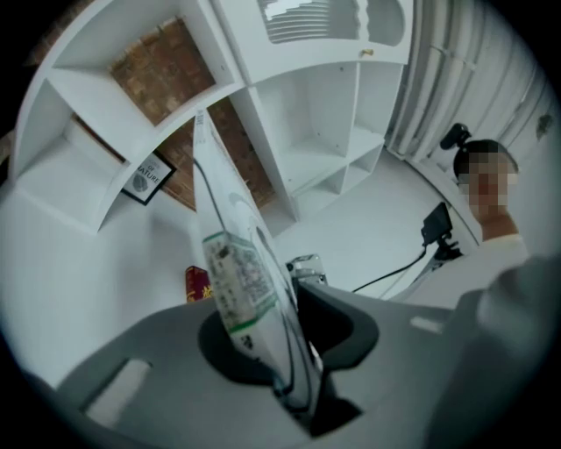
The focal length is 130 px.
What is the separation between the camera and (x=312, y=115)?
0.52 meters

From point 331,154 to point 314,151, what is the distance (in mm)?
86

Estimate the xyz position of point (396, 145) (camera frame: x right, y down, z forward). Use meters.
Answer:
(1.209, -0.793, 1.024)

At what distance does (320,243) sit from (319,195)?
39.7cm

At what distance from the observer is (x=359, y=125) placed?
60.9 centimetres

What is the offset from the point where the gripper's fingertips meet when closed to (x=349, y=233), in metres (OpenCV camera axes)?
(0.525, 0.057, 0.874)

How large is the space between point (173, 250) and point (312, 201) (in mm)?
767

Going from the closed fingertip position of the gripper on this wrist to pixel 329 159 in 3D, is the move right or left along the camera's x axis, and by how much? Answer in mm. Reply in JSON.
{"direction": "right", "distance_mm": 205}

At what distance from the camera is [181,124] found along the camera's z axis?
0.17m

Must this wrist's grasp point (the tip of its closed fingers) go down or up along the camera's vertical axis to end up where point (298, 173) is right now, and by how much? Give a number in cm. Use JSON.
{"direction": "up", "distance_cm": 26.0}

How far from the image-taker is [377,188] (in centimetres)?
107.1

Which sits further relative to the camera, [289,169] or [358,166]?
[358,166]

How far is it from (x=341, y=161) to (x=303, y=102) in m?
0.32

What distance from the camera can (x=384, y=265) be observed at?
0.84 meters

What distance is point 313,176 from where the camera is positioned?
0.54 m

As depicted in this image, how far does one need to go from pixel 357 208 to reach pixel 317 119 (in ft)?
2.61

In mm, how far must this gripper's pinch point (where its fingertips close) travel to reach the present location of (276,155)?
333

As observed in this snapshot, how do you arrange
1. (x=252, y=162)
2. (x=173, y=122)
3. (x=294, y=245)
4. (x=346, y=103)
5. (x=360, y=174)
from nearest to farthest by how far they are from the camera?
(x=173, y=122) < (x=346, y=103) < (x=252, y=162) < (x=360, y=174) < (x=294, y=245)

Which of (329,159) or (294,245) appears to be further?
(294,245)

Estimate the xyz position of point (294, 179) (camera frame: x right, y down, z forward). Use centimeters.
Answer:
(5.4, -17.5, 55.3)

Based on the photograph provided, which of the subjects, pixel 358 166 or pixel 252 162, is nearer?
pixel 252 162

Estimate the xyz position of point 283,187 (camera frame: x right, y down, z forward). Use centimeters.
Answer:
(0.5, -12.4, 49.1)

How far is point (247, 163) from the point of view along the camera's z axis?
2.153 ft

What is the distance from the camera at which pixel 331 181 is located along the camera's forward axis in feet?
2.55

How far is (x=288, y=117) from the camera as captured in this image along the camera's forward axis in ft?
1.63

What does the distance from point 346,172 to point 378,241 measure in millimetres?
674

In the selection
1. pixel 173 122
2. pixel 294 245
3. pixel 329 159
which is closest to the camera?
pixel 173 122
